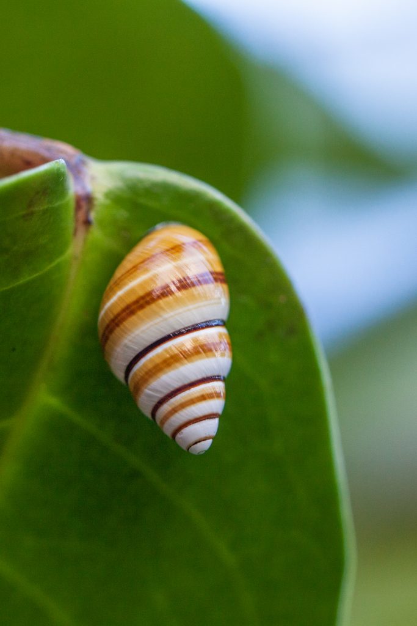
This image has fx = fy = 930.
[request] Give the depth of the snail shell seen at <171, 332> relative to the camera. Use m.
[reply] 0.094 m
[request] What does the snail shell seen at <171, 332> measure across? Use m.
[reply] 0.012 m
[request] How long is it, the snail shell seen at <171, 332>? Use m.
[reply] 0.022 m
